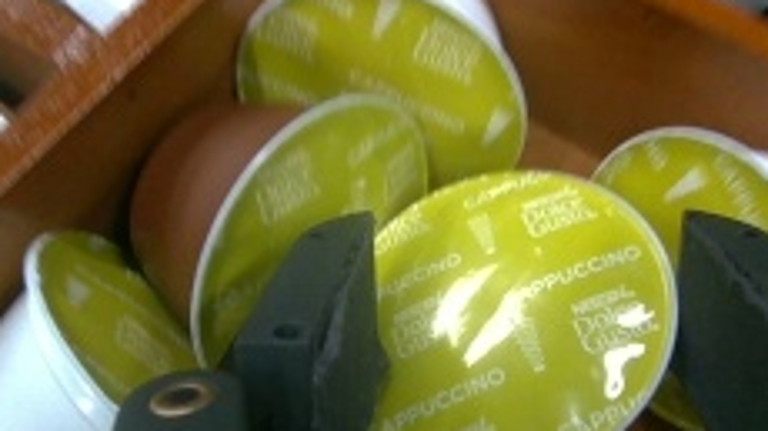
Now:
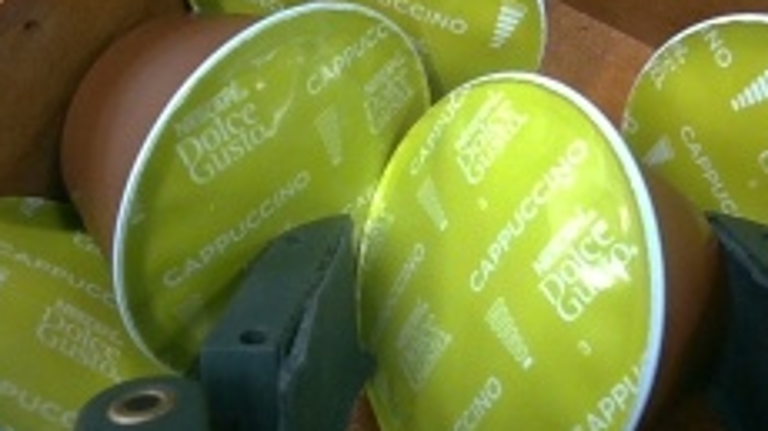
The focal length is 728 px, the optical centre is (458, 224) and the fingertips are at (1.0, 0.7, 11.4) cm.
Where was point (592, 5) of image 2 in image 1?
[554, 120]
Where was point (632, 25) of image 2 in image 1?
[585, 137]
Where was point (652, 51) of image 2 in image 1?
[603, 156]
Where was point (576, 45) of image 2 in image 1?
[539, 151]
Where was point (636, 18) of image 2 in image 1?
[588, 132]
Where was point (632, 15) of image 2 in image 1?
[586, 129]
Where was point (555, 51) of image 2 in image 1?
[522, 157]
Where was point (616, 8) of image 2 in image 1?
[573, 123]
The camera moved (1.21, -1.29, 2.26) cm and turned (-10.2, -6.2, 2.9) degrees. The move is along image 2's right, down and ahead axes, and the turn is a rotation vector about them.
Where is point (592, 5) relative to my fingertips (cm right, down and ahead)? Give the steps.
Match in image 1: (554, 120)
Lens distortion: small
Without the rotation = (554, 120) rotated by (10.2, 6.2, -2.9) degrees = (633, -28)
Shift in x = 633 - 592 = 41 px
Pixels from centre = 633 - 458 = 175 px
Depth = (focal length · move right - pixels from centre · move ahead) / shift = (728 · 1.21 - 175 · 2.26) / 41 = (880.88 - 395.5) / 41 = 485.38 / 41 = 11.8 cm
Right of the camera = (x - centre x) · depth / focal length = (592 - 458) · 11.8 / 728 = 2.2 cm
Down from the camera = (y - centre y) · depth / focal length = (5 - 224) · 11.8 / 728 = -3.5 cm
Offset = (right, down, depth) - fingertips = (2.2, -3.5, 11.8) - (1.0, 0.7, 11.4) = (1.2, -4.2, 0.4) cm
If I closed now, would that point be between the fingertips? no
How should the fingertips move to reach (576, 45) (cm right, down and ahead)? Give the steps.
Match in image 1: (539, 151)
Lens distortion: small
Without the rotation = (539, 151) rotated by (10.2, 6.2, -2.9) degrees = (617, 7)
Shift in x = 617 - 576 = 41 px
Pixels from centre = 617 - 458 = 159 px
Depth = (focal length · move right - pixels from centre · move ahead) / shift = (728 · 1.21 - 159 · 2.26) / 41 = (880.88 - 359.34) / 41 = 521.54 / 41 = 12.7 cm
Right of the camera = (x - centre x) · depth / focal length = (576 - 458) · 12.7 / 728 = 2.1 cm
Down from the camera = (y - centre y) · depth / focal length = (45 - 224) · 12.7 / 728 = -3.1 cm
Offset = (right, down, depth) - fingertips = (2.1, -3.1, 12.7) - (1.0, 0.7, 11.4) = (1.1, -3.8, 1.3) cm
If I closed now, would that point be between the fingertips? no
